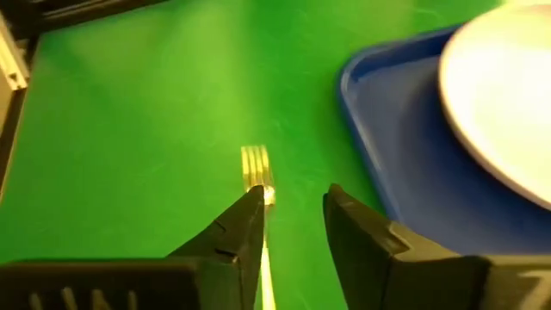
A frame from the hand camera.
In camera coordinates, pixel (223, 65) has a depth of 342 mm.
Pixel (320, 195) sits 256 mm from the camera.
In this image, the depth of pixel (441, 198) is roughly 241 mm.
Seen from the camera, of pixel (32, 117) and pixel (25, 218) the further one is pixel (32, 117).
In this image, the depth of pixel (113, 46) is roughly 381 mm.
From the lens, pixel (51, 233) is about 268 mm away.
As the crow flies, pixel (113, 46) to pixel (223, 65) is 169 mm.
